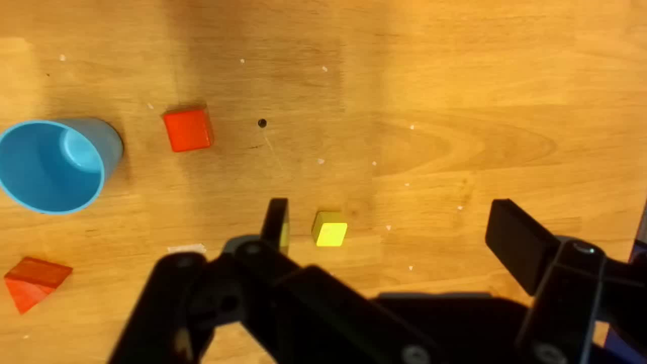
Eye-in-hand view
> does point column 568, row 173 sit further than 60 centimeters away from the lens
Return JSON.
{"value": false}
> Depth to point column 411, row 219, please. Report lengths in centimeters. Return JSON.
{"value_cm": 46.7}
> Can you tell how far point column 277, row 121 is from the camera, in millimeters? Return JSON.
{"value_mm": 403}
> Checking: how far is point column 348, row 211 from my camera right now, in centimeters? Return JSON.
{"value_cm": 44.8}
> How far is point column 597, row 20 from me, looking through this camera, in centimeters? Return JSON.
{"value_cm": 43.2}
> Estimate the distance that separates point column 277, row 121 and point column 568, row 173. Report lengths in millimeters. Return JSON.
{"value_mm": 383}
